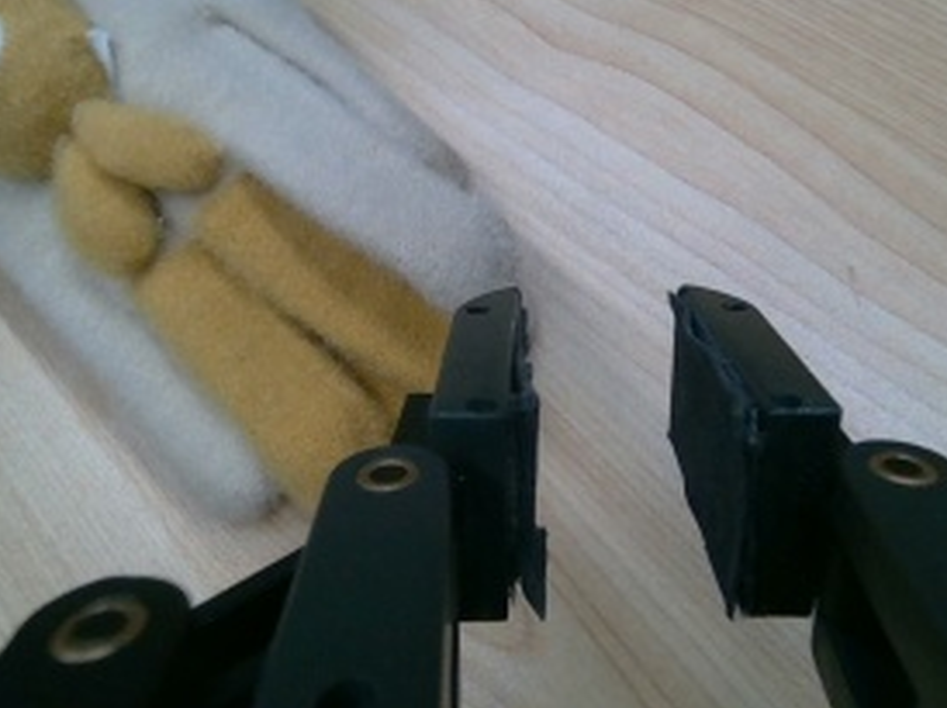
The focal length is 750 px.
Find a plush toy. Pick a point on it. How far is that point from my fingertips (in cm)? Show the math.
Where the fingertips would meet: at (593, 354), depth: about 11.2 cm
Plush toy: at (233, 222), depth: about 13.9 cm
Forward = object depth - fingertip depth = 13.9 - 11.2 = 2.7 cm
Right of the fingertips: about -6.4 cm
Down from the fingertips: about -2.2 cm
Distance = sqrt(forward^2 + right^2 + down^2) = sqrt(2.7^2 + (-6.4)^2 + (-2.2)^2) = 7.3 cm
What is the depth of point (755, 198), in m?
0.176
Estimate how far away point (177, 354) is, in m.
0.139
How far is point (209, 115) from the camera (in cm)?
14.2
